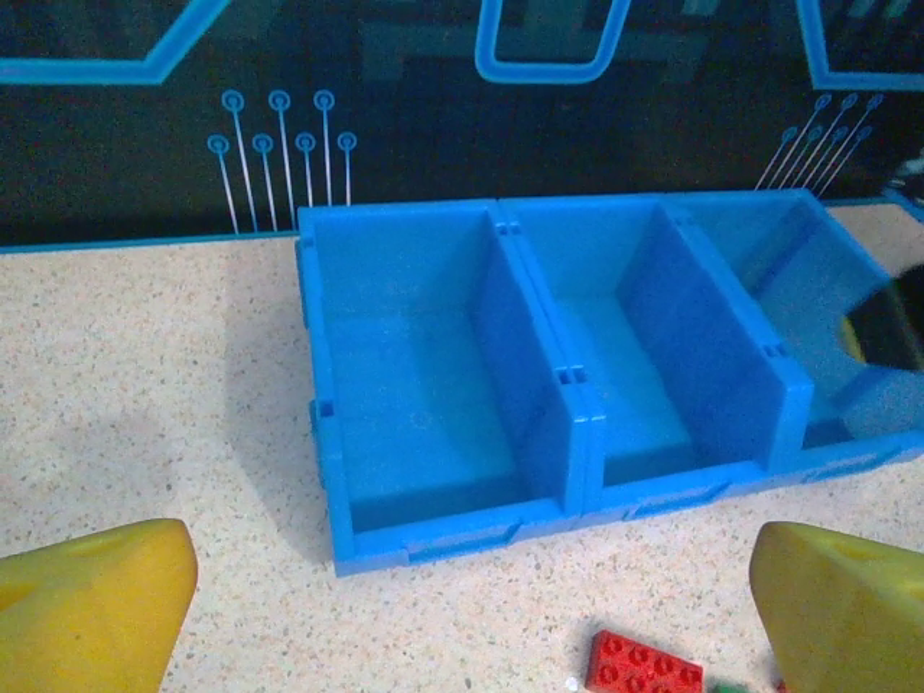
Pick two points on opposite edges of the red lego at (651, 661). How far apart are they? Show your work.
True span ≈ 5.9 cm
Edge pixels: (591, 661), (686, 661)
Span in pixels = 686 - 591 = 95 px
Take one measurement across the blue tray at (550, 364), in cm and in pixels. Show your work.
True span ≈ 24.8 cm
Edge pixels: (585, 198), (636, 516)
Span in pixels = √((636 - 585)² + (516 - 198)²) = 322 px
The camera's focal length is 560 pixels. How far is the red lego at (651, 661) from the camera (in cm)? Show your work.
Distance from the camera = focal length × true span / span in pixels = 560 × 5.9 / 95 = 34.8 cm
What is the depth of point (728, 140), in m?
0.626
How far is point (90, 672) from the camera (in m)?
0.070
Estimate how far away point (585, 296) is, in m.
0.540
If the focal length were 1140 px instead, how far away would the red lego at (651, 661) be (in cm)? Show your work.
Distance from the camera = focal length × true span / span in pixels = 1140 × 5.9 / 95 = 70.8 cm
